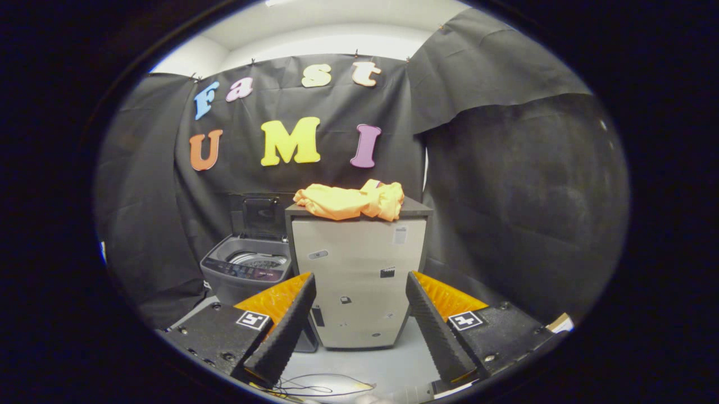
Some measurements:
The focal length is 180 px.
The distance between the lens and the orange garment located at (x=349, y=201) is 423 millimeters.
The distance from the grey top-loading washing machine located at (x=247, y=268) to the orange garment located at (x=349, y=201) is 468 millimeters.
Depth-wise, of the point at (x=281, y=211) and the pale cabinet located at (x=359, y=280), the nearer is the pale cabinet located at (x=359, y=280).
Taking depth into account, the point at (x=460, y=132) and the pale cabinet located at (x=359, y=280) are 748 millimeters apart.
